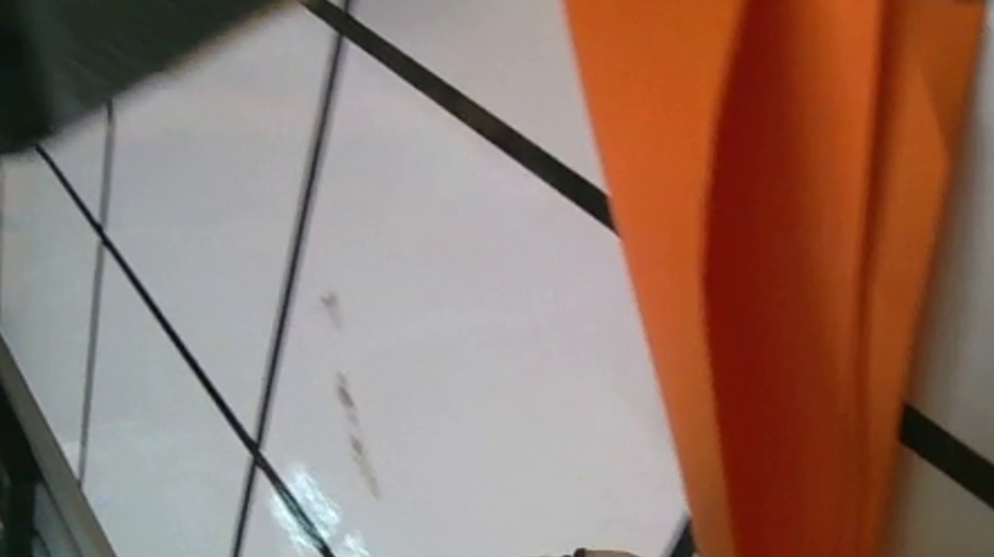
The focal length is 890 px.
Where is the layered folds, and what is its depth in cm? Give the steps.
Pixel: (783, 225)
Edge pixels: (622, 238), (962, 152)
Apparent size = √((962 - 622)² + (238 - 152)²) = 351 px
Physical size ≈ 4.1 cm
Depth = focal length · physical size / apparent size = 890 · 4.1 / 351 = 10.4 cm
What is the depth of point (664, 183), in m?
0.11
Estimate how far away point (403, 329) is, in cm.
15.4
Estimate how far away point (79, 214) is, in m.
0.27
